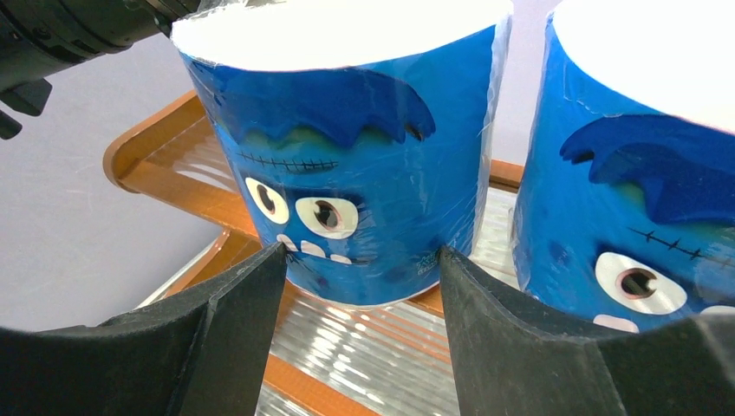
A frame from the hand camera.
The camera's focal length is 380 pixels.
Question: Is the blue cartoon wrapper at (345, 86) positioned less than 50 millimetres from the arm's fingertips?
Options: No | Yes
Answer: No

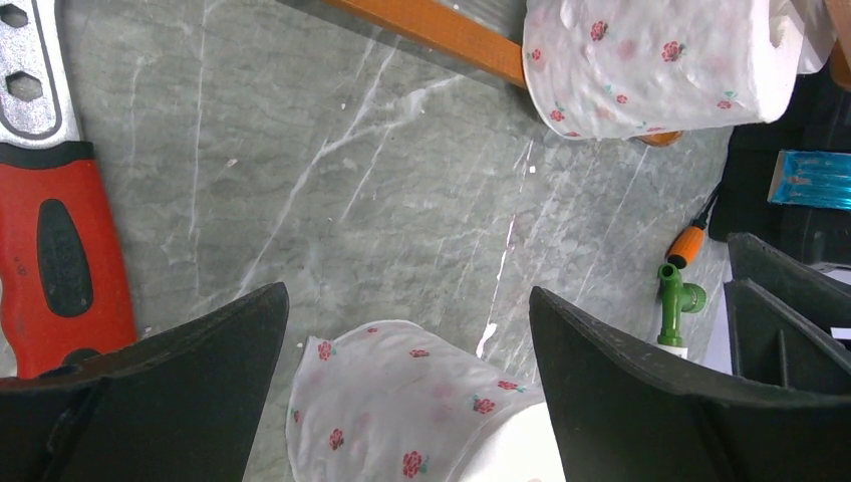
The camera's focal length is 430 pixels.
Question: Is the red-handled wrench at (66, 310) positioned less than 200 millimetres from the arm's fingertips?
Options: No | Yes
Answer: Yes

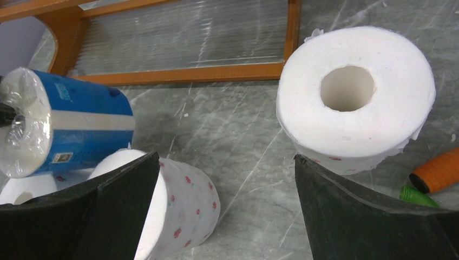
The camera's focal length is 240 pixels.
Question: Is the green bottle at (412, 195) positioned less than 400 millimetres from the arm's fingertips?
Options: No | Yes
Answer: Yes

